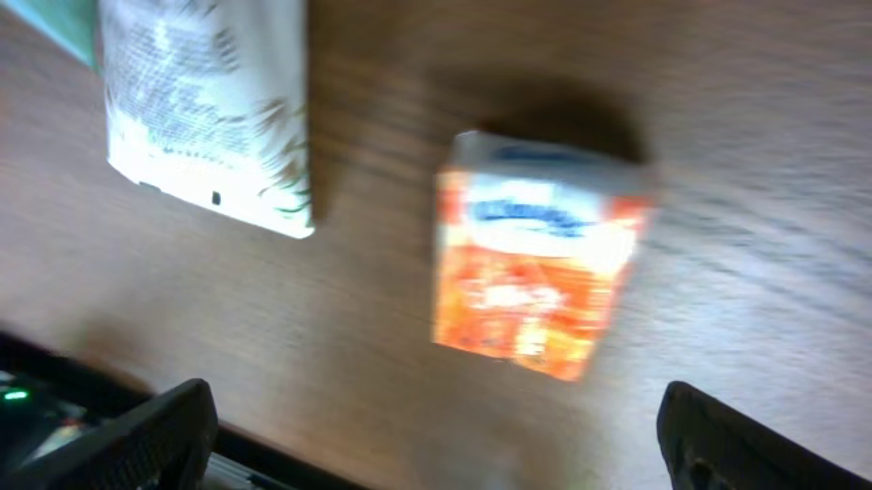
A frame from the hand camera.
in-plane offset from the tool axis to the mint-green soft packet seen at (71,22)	Left 100 millimetres, up 77 millimetres
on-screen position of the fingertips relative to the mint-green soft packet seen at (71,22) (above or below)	Below
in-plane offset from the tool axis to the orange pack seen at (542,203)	Right 28 millimetres, up 34 millimetres
